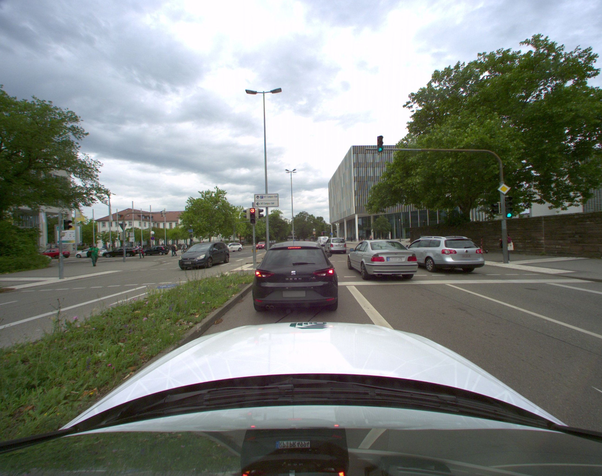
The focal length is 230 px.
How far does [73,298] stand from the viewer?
6927 mm

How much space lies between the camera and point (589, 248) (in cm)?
1117

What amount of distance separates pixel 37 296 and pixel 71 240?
4372 cm

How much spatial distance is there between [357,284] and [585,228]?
43.1 ft

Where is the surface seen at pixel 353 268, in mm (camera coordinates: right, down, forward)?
(2144, 1385, 9960)

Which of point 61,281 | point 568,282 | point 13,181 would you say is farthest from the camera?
point 13,181

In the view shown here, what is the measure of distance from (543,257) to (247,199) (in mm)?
17971

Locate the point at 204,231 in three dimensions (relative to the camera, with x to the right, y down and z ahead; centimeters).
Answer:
(-1845, -94, 4108)

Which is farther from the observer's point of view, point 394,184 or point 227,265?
point 394,184

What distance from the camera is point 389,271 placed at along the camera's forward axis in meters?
6.54

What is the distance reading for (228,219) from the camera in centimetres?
4701

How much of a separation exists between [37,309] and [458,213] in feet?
79.8

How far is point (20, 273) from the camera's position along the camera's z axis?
1445 cm

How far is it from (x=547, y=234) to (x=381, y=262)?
13220 millimetres

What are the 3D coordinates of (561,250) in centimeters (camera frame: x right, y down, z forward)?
(1398, 75, 1230)

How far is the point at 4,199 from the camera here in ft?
61.5

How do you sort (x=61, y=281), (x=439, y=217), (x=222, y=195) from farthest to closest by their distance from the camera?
1. (x=439, y=217)
2. (x=222, y=195)
3. (x=61, y=281)

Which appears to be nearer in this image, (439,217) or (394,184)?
(394,184)

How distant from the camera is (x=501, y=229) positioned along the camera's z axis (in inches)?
607

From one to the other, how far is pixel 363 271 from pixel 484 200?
16323 millimetres

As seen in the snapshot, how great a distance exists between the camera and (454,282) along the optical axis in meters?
7.25

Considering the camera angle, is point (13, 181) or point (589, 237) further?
point (13, 181)

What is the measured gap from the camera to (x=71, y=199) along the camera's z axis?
72.8 feet
